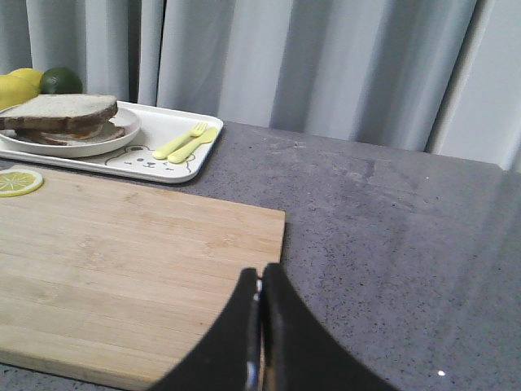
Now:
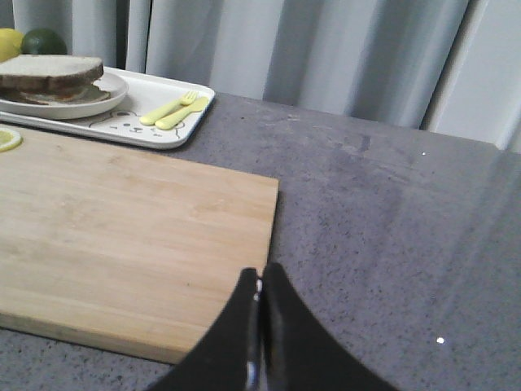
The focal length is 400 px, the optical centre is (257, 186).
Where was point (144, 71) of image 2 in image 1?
[155, 103]
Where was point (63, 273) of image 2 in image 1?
[86, 315]
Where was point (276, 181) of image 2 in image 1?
[283, 212]
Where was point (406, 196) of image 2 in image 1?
[410, 224]
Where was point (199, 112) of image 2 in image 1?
[209, 143]
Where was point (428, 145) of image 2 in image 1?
[432, 168]
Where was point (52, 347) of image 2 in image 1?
[78, 388]
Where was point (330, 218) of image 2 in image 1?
[335, 250]
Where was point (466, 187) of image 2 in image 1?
[470, 212]
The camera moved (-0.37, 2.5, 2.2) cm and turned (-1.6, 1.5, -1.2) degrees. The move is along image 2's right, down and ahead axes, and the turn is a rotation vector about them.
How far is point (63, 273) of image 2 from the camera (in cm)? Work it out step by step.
Match in image 1: (86, 315)
Lens distortion: small
Without the rotation = (86, 315) rotated by (1.6, -1.5, 1.2) degrees = (72, 300)
Disparity in y = 300 − 273 = 27 px
Pixels from centre = 300 − 186 = 114 px
Depth = (focal length × move down − pixels from centre × move ahead) ÷ disparity = (400 × 2.5 − 114 × 2.2) ÷ 27 = (1000 − 250.8) ÷ 27 = 749.2 ÷ 27 = 27.7 cm
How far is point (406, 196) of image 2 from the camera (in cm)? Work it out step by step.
Match in image 1: (410, 224)
Lens distortion: small
Without the rotation = (410, 224) rotated by (1.6, -1.5, 1.2) degrees = (397, 215)
Disparity in y = 215 − 196 = 19 px
Pixels from centre = 215 − 186 = 29 px
Depth = (focal length × move down − pixels from centre × move ahead) ÷ disparity = (400 × 2.5 − 29 × 2.2) ÷ 19 = (1000 − 63.8) ÷ 19 = 936.2 ÷ 19 = 49.3 cm
